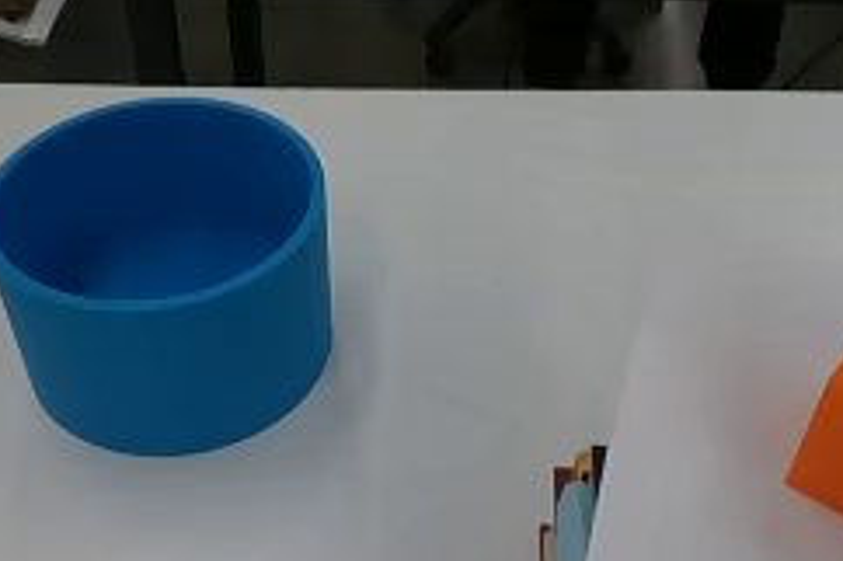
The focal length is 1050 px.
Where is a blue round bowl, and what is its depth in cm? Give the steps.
Position in the image: (155, 231)
Edge pixels: (146, 102), (165, 453)
Apparent span = √((165 - 146)² + (453 - 102)²) = 352 px
Actual span ≈ 18.8 cm
Depth = focal length × actual span / apparent span = 1050 × 18.8 / 352 = 56.1 cm
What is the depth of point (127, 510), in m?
0.50
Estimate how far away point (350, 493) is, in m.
0.50
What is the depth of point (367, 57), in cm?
241.7
